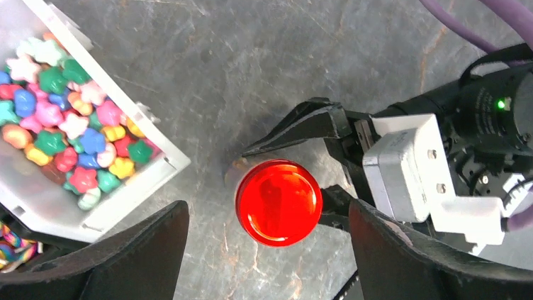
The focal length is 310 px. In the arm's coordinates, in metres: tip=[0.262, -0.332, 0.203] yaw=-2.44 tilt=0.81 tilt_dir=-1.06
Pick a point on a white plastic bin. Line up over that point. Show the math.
White plastic bin: pixel (8, 18)
Going straight down, the gripper lands at: (249, 184)
Gap right in the picture ≈ -0.172 m
Gap up in the picture ≈ 0.122 m
Picture right, in the arm's axes = (cos(yaw), sin(yaw)) = (cos(-2.44), sin(-2.44)) = (-0.764, -0.645)
Picture up, in the arm's axes = (-sin(yaw), cos(yaw)) = (0.645, -0.764)
Move = gap right · picture right + gap up · picture up = -0.172 · (-0.764, -0.645) + 0.122 · (0.645, -0.764) = (0.210, 0.018) m
New position = tip + move = (0.262, -0.332) + (0.210, 0.018) = (0.472, -0.314) m
Distance to move = √(0.210² + 0.018²) = 0.211 m
Lined up to begin with (within 0.02 m)? 0.211 ≥ 0.02, so no
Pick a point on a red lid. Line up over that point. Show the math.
Red lid: pixel (278, 198)
Going straight down, the gripper lands at: (249, 184)
Gap right in the picture ≈ 0.021 m
Gap up in the picture ≈ -0.011 m
Picture right, in the arm's axes = (cos(yaw), sin(yaw)) = (cos(-2.44), sin(-2.44)) = (-0.764, -0.645)
Picture up, in the arm's axes = (-sin(yaw), cos(yaw)) = (0.645, -0.764)
Move = gap right · picture right + gap up · picture up = 0.021 · (-0.764, -0.645) + (-0.011) · (0.645, -0.764) = (-0.023, -0.005) m
New position = tip + move = (0.262, -0.332) + (-0.023, -0.005) = (0.239, -0.337) m
Distance to move = √((-0.023)² + (-0.005)²) = 0.024 m
Lined up to begin with (within 0.02 m)? 0.024 ≥ 0.02, so no
